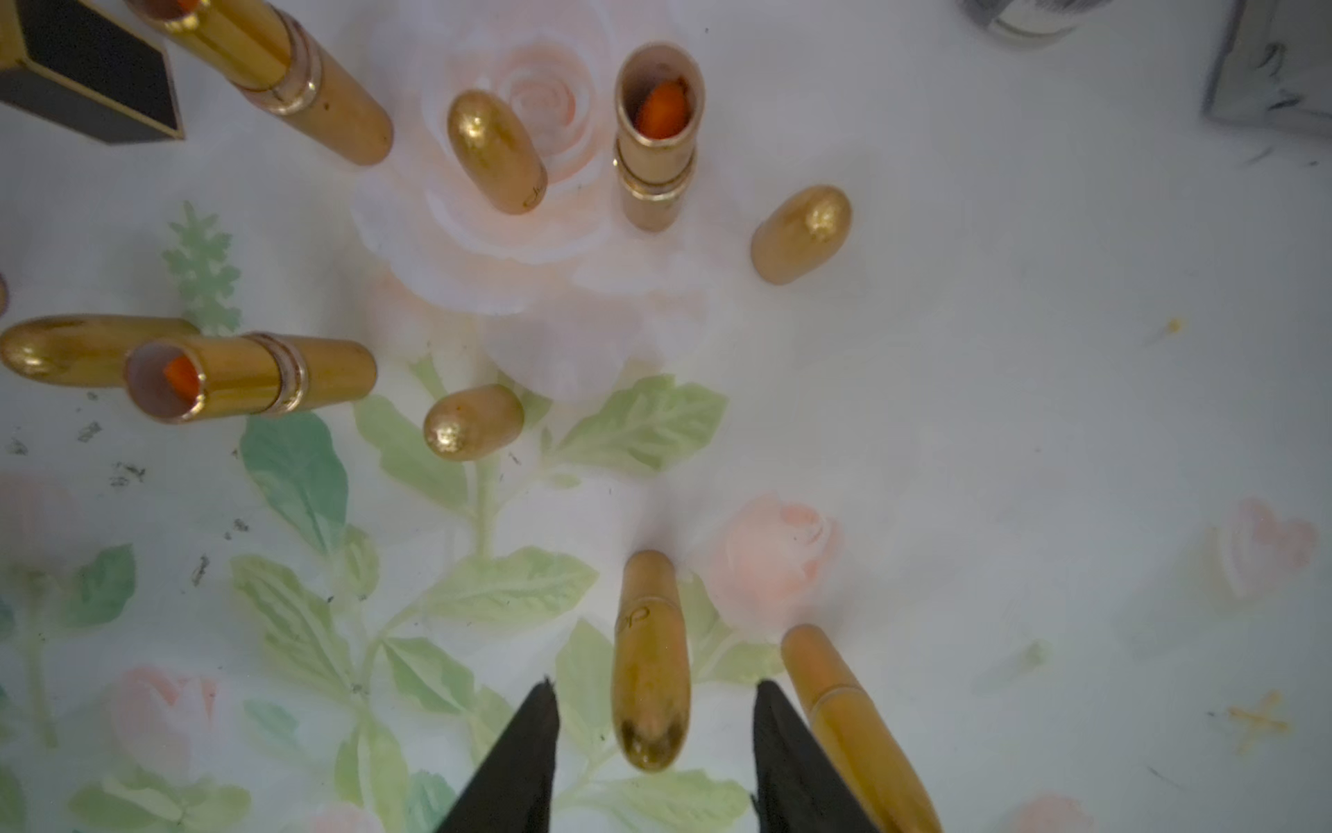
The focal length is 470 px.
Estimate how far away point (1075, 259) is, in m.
0.149
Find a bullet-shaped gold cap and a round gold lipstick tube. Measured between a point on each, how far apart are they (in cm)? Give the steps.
Bullet-shaped gold cap: pixel (802, 235), depth ≈ 11.5 cm
Round gold lipstick tube: pixel (649, 672), depth ≈ 10.2 cm
Offset in the image plane ≈ 10.2 cm
Depth offset = 11.5 - 10.2 = 1.3 cm
Total distance = √(offset in the image plane² + depth offset²) = √(10.2² + 1.3²) = 10.3 cm
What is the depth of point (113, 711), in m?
0.168
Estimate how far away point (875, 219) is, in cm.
14.6
